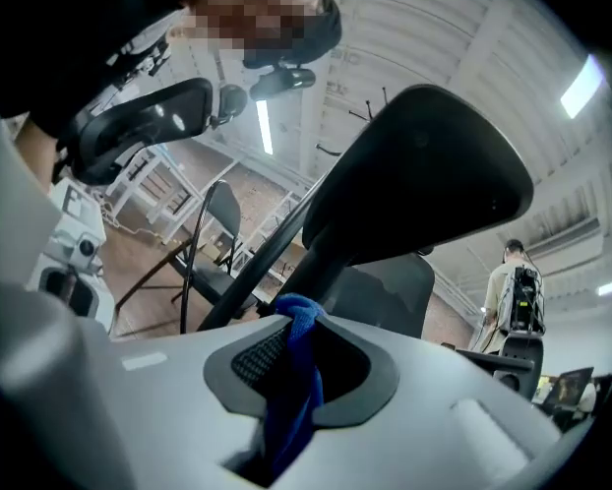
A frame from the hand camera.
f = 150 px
What is the depth value of the point at (x=272, y=287)? Give it in meters. A rough figure will do. Approximately 2.4 m.
Which one is farther, camera-wise: the point at (x=262, y=132) or the point at (x=199, y=169)? That would be the point at (x=199, y=169).
Which is nearest the camera out of the point at (x=231, y=135) and the point at (x=300, y=155)? Pretty sure it's the point at (x=300, y=155).
Relative to the camera, is the point at (x=251, y=212) nearer than the point at (x=311, y=146)? Return a boolean. false
The point at (x=262, y=132) from the point at (x=199, y=169), distance? Give it in meters. A rough figure will do. They're about 1.9 m apart.
